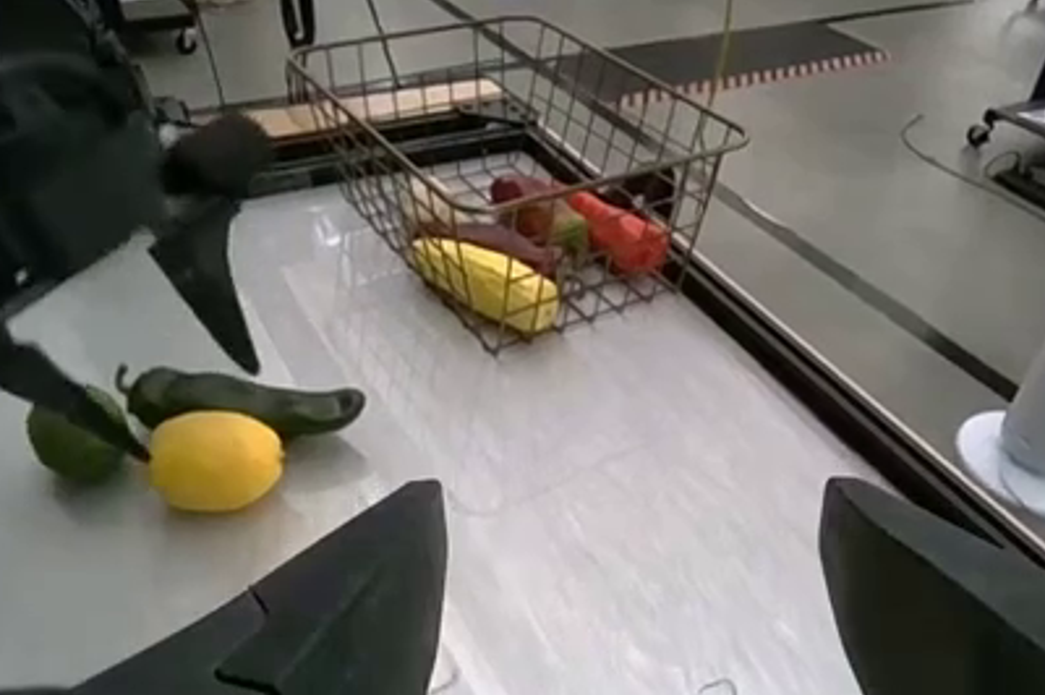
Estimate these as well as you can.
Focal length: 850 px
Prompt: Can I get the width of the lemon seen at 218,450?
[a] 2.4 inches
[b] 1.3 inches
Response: [a]

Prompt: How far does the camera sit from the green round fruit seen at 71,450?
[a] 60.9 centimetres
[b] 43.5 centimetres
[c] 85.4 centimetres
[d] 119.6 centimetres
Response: [b]

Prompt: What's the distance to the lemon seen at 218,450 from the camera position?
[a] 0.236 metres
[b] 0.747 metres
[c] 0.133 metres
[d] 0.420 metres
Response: [d]

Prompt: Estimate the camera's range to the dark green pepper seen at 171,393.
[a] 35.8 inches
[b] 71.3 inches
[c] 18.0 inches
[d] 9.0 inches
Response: [c]

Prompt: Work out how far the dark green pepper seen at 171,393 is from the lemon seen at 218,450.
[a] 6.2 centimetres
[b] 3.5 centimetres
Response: [a]

